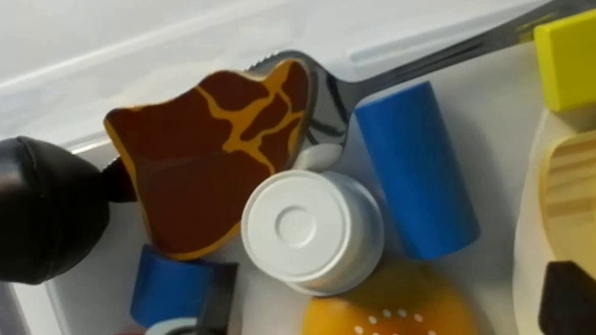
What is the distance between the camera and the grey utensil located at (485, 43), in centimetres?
21.1
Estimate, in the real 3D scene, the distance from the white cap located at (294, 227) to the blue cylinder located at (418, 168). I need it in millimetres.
50
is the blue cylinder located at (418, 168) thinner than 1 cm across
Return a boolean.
False
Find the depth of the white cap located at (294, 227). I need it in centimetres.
18.6
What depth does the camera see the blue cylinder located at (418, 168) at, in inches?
7.8
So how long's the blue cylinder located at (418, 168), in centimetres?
6.0
